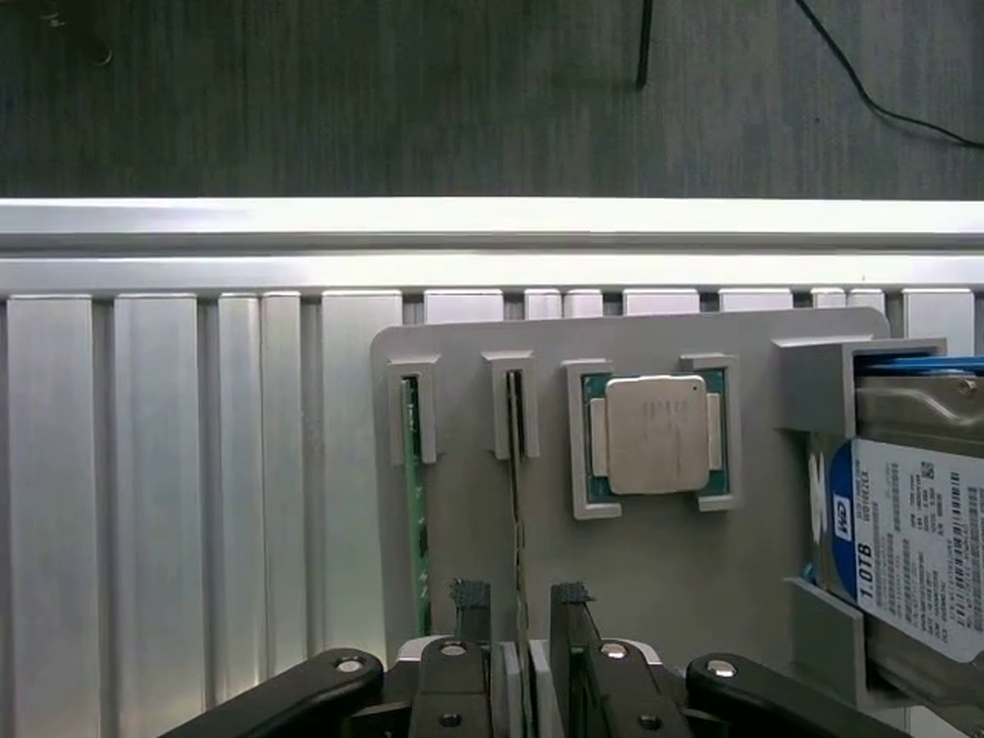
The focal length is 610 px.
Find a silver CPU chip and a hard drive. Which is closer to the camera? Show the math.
Silver CPU chip: at (657, 435), depth: about 22.3 cm
Hard drive: at (906, 521), depth: about 18.5 cm
Compare the depths: 18.5 < 22.3
Closer: hard drive
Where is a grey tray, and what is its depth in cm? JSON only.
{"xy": [462, 354], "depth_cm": 23.3}
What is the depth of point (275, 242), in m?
0.24
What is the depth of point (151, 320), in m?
0.23
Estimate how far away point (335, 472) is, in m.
0.23
